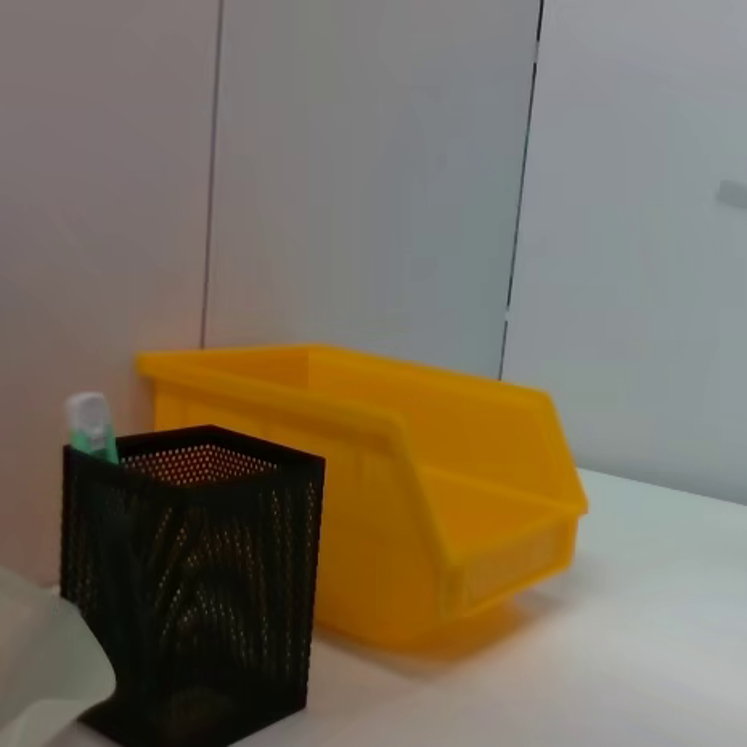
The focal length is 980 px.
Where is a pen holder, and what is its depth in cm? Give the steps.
Pixel: (190, 538)
Opposite edges: (63, 595), (312, 603)
Apparent size = √((312 − 63)² + (603 − 595)²) = 249 px
Actual size ≈ 9.5 cm
Depth = focal length × actual size / apparent size = 980 × 9.5 / 249 = 37.4 cm
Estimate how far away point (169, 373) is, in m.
0.536
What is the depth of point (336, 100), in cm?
67.3
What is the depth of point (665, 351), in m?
0.902
